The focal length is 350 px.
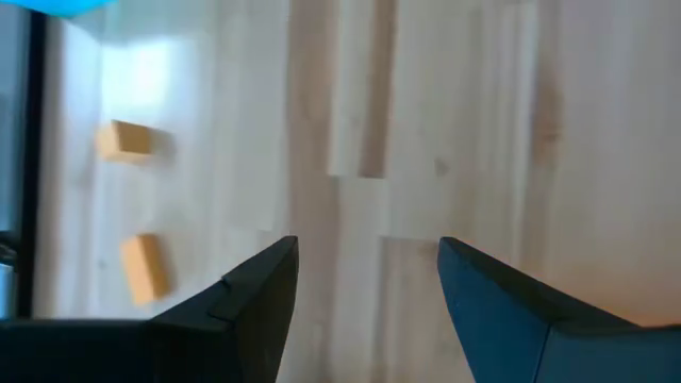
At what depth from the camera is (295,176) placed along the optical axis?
0.27 metres

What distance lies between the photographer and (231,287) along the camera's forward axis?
0.230 ft

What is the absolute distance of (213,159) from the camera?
300 mm

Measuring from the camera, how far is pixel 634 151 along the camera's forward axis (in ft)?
0.62

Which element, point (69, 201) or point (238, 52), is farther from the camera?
point (69, 201)

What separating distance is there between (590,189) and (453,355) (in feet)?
0.43

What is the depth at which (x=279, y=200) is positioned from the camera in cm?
27.4

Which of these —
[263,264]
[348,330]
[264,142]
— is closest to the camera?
[263,264]

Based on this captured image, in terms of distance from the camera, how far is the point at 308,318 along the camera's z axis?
0.869ft

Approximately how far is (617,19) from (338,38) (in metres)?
0.17

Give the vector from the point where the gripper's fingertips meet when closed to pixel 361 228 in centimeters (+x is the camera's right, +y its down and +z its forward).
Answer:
(0.3, 0.5, 13.9)

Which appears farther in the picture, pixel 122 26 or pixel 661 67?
pixel 122 26

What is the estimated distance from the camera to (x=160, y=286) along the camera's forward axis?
0.31m

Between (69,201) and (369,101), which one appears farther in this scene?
(69,201)

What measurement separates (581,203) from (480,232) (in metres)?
0.06

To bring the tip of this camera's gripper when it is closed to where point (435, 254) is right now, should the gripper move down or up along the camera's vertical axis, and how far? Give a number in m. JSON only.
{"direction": "down", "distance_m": 0.021}

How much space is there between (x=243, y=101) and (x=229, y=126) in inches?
0.95

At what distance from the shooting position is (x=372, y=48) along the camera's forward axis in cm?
24.5

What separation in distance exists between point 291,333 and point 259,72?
8.32 inches

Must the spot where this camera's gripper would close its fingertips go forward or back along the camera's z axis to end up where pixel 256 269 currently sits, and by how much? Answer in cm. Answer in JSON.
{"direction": "back", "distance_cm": 3.0}

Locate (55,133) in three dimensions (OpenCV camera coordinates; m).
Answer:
(-0.324, -0.069, 0.384)

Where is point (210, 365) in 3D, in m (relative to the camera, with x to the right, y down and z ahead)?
(-0.018, 0.024, 0.047)

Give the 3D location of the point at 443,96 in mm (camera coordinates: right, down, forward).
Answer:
(66, -65, 227)

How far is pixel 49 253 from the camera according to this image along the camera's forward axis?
0.39m

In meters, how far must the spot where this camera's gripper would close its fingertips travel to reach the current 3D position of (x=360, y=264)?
0.14

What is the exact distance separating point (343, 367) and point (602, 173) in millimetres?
212

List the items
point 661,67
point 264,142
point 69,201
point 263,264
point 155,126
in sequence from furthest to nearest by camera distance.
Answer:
1. point 69,201
2. point 155,126
3. point 264,142
4. point 661,67
5. point 263,264
